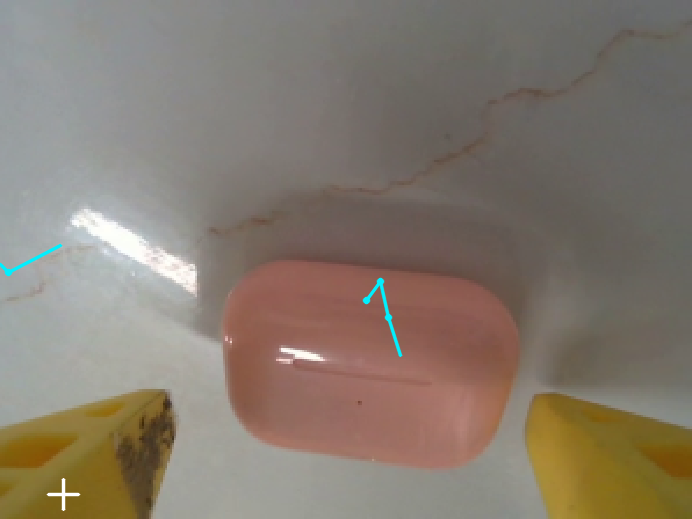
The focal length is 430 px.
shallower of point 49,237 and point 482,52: point 482,52
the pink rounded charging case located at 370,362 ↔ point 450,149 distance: 0.043 meters
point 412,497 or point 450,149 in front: point 450,149
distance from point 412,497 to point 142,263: 0.098 meters
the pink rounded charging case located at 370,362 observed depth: 0.080 meters
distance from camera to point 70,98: 0.085 meters
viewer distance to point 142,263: 0.099 meters
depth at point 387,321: 0.080 meters
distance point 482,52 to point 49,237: 0.102 meters
